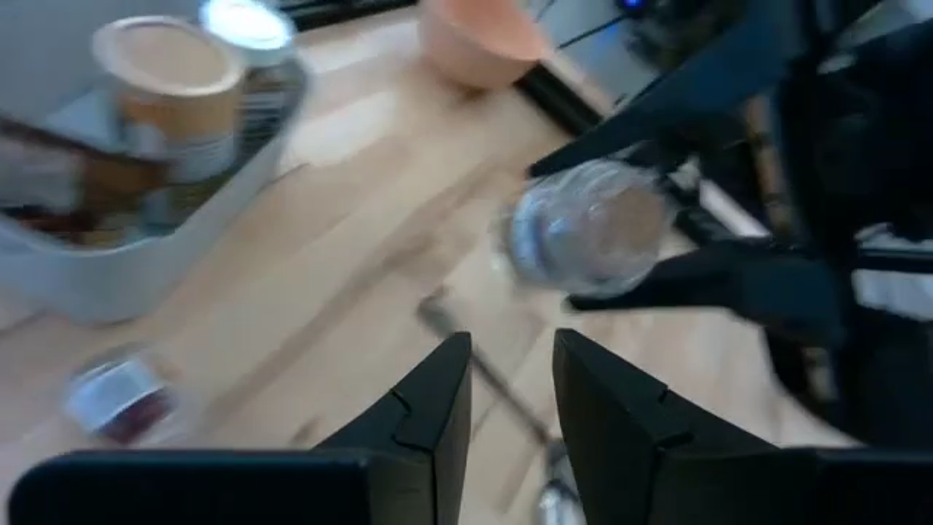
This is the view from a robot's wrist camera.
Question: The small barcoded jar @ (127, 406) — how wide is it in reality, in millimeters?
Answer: 49 mm

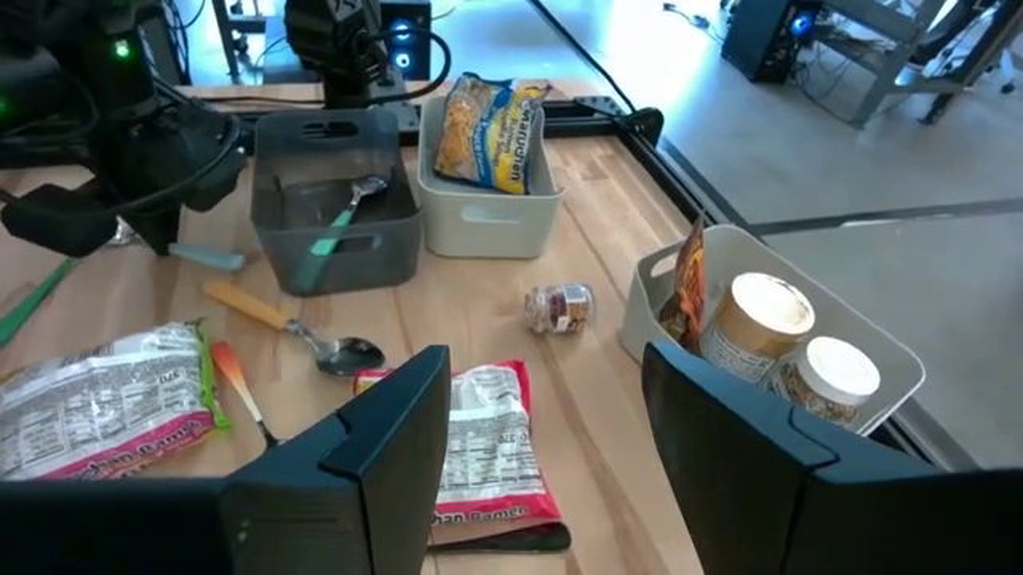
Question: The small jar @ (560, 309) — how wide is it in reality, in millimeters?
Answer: 43 mm

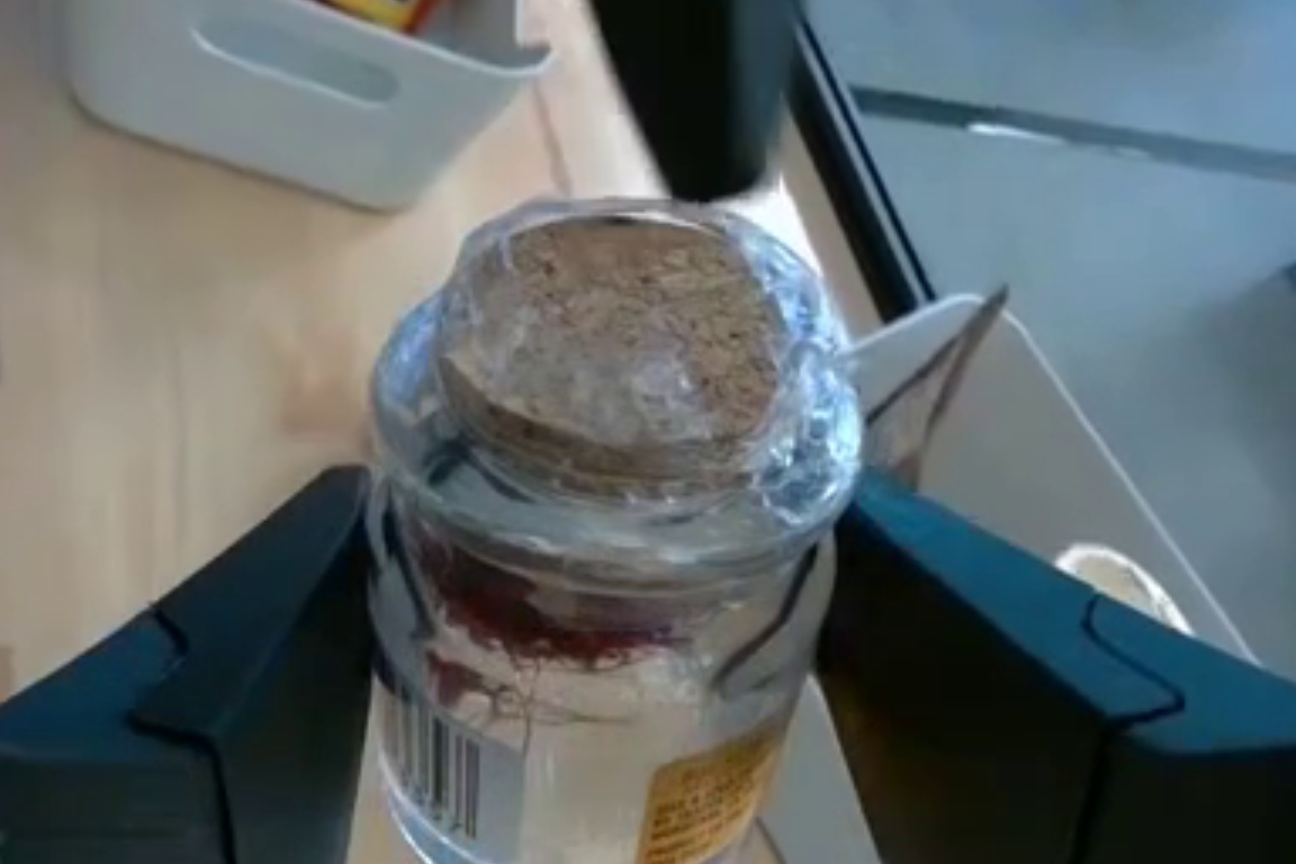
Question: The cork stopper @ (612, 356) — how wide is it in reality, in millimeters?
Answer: 25 mm

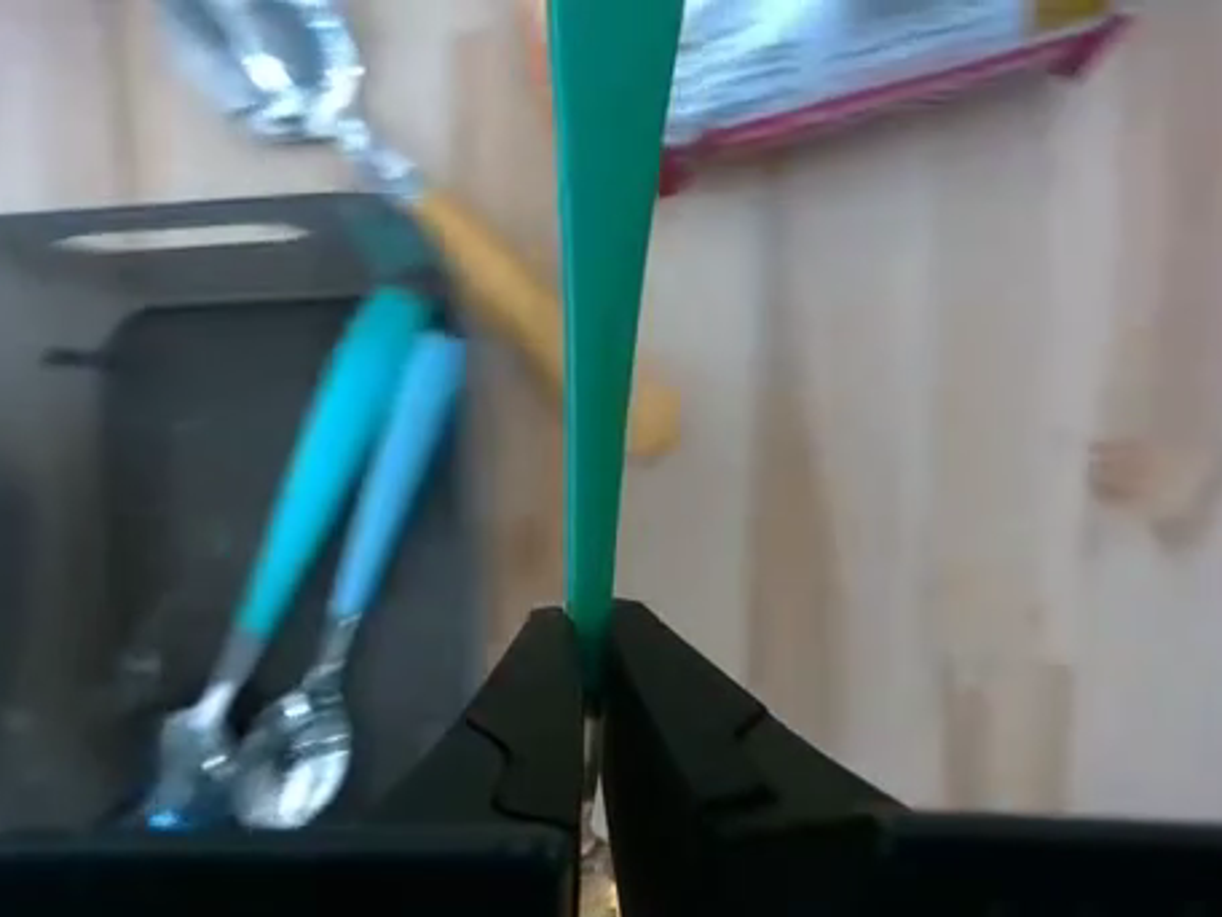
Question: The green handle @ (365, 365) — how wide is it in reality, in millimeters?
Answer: 18 mm

